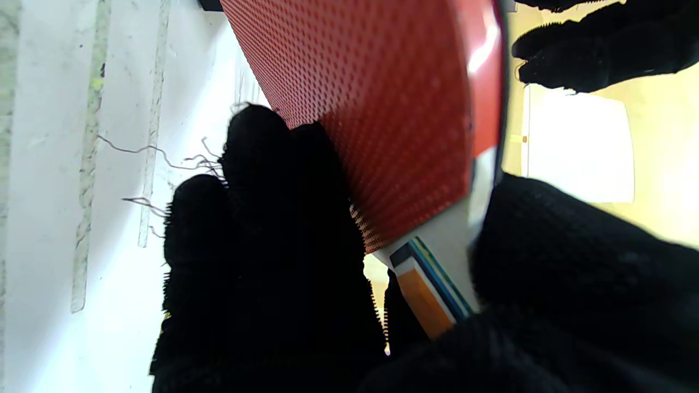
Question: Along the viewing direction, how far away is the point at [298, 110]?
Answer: 11.9 centimetres

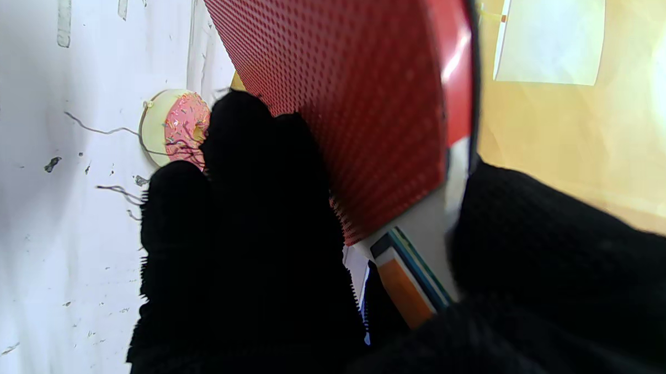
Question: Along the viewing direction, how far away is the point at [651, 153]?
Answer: 48.1 centimetres

